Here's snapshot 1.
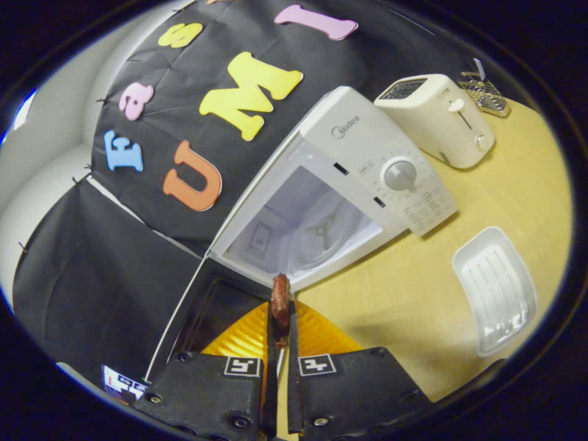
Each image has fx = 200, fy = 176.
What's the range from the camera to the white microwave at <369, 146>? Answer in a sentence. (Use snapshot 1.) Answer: That's 181 mm.
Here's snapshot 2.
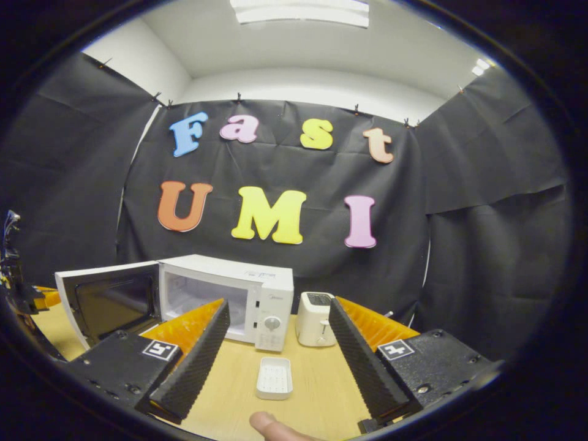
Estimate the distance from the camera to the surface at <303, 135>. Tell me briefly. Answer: Estimated at 1070 mm.
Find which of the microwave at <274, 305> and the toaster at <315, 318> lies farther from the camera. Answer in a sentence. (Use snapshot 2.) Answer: The toaster is the farther one.
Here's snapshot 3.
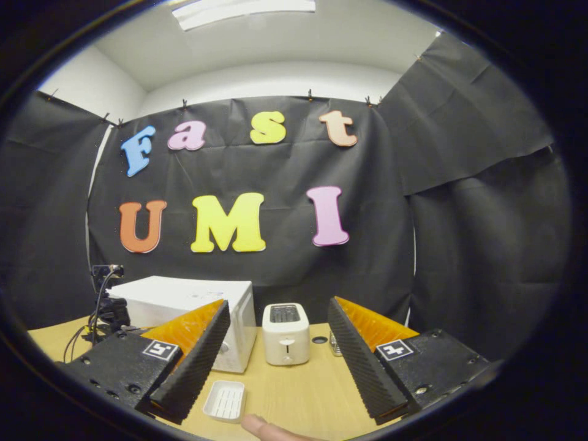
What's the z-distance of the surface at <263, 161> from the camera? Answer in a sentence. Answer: It's 924 mm away.
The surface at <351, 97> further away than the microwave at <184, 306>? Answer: Yes.
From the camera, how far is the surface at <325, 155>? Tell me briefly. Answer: About 947 mm from the camera.
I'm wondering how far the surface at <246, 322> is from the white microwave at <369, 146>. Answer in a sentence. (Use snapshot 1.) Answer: It comes to 206 mm.
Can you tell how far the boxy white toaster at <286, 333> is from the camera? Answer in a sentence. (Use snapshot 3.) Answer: It's roughly 430 mm from the lens.
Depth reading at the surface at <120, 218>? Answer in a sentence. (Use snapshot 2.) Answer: It's roughly 806 mm from the lens.
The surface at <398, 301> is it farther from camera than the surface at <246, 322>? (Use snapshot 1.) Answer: Yes.
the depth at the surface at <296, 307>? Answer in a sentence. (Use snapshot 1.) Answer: The camera is 122 mm from the surface at <296, 307>.
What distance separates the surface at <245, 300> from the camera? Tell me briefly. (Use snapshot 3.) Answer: Roughly 550 mm from the viewpoint.
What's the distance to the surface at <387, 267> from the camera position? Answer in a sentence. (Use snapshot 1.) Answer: I'd say 291 mm.
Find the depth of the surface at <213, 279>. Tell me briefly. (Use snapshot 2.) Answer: Looks like 477 mm.
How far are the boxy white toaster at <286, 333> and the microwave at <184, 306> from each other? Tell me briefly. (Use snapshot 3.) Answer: About 267 mm, straight-line.
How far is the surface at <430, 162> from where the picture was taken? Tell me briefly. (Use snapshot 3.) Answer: 696 mm, roughly.
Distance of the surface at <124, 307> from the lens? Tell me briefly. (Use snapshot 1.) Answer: Estimated at 650 mm.
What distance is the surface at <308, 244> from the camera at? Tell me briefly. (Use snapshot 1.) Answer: Around 453 mm.
